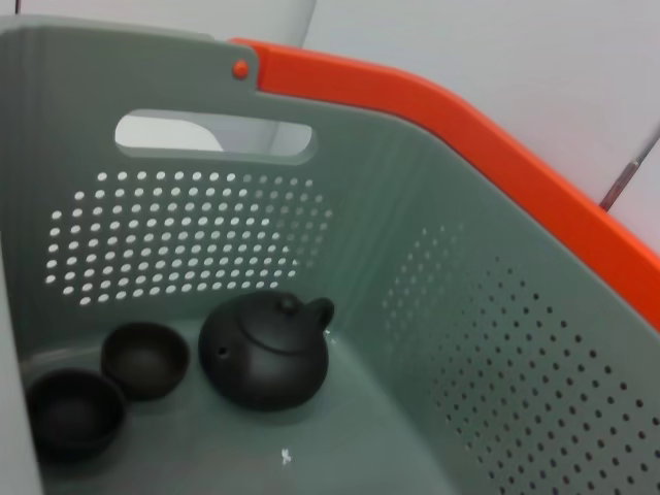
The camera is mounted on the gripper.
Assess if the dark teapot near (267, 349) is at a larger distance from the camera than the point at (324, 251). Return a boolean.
false
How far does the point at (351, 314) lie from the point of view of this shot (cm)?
The point at (351, 314) sits about 43.8 centimetres away.
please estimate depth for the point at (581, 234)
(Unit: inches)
Depth: 12.0 inches.
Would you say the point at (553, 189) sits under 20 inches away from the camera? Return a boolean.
true
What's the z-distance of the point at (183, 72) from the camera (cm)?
29.3 centimetres, roughly.
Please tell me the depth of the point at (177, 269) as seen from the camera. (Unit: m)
I'd say 0.368 metres.
